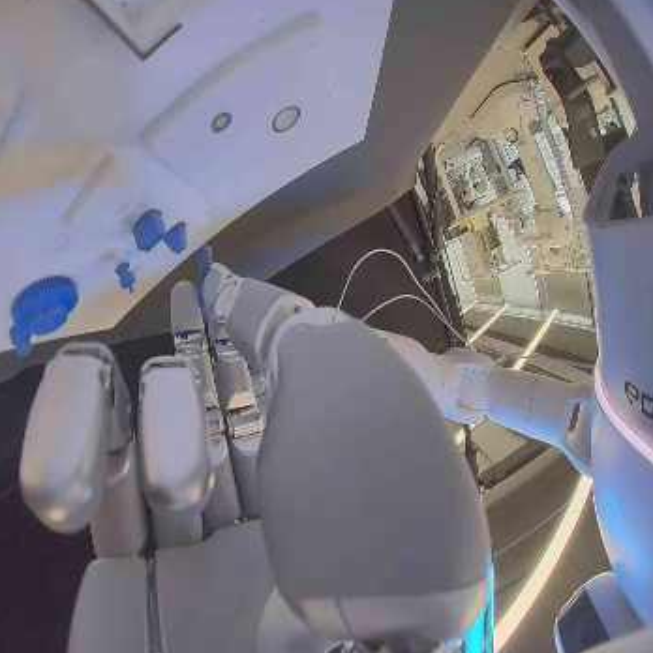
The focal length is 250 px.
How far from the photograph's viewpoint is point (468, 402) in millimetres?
414

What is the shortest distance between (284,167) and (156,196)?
0.404ft

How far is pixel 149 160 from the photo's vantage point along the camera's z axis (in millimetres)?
120

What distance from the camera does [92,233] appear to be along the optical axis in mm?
131

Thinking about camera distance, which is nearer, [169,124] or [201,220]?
[169,124]

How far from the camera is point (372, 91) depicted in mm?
190

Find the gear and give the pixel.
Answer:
[42,310]

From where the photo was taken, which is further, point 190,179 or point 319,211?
point 319,211

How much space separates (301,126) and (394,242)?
0.564m

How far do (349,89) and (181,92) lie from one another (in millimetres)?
130

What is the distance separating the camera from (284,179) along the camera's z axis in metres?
0.254

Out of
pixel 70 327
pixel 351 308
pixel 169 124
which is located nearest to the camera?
pixel 169 124

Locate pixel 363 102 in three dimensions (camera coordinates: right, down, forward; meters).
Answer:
(0.037, -0.160, 0.199)

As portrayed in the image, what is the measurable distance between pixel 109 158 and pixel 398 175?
46.6 cm

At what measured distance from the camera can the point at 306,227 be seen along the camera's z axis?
0.469 metres

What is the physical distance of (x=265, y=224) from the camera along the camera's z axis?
1.122ft

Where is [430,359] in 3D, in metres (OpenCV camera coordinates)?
(0.169, 0.039, 0.398)

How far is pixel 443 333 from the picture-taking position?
69.8 centimetres
